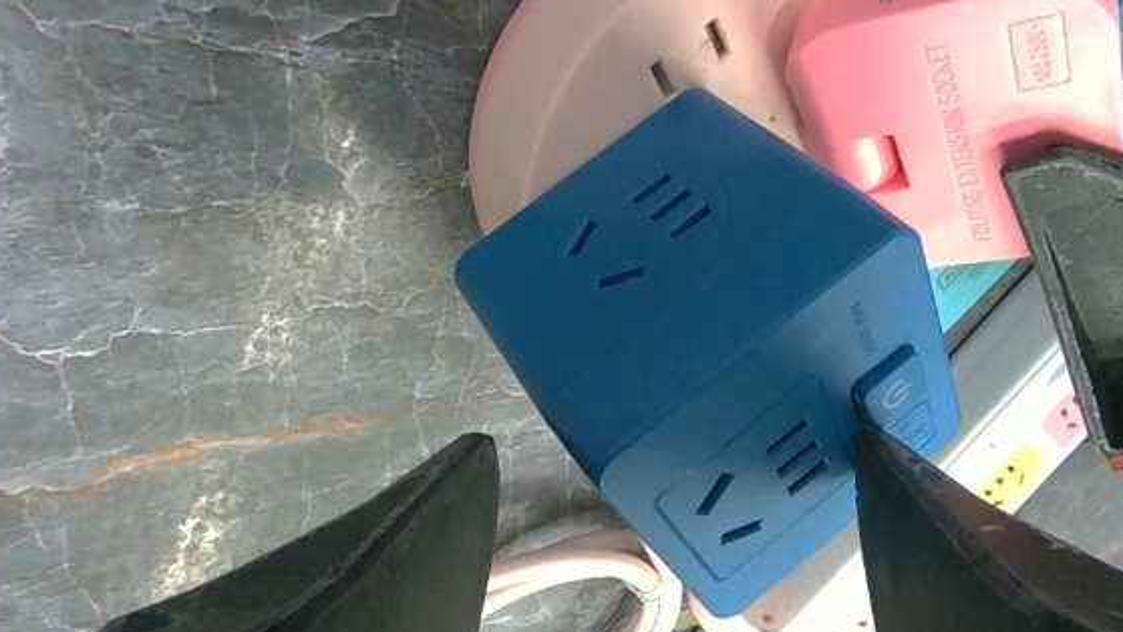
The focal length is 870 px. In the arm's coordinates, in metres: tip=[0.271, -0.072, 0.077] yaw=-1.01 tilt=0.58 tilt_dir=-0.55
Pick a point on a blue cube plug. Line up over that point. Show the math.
Blue cube plug: at (703, 302)
Going straight down, the gripper lands at: (672, 449)
Error right in the image ≈ 0.002 m
Error up in the image ≈ 0.033 m
Image right, in the arm's axes = (cos(yaw), sin(yaw)) = (cos(-1.01), sin(-1.01)) = (0.532, -0.847)
Image up, in the arm's axes = (-sin(yaw), cos(yaw)) = (0.847, 0.532)
Move = error right × image right + error up × image up = 0.002 × (0.532, -0.847) + 0.033 × (0.847, 0.532) = (0.029, 0.016) m
New position = tip + move = (0.271, -0.072) + (0.029, 0.016) = (0.300, -0.056) m
Distance to move = √(0.029² + 0.016²) = 0.033 m
Lined up to begin with (within 0.02 m)? 0.033 ≥ 0.02, so no
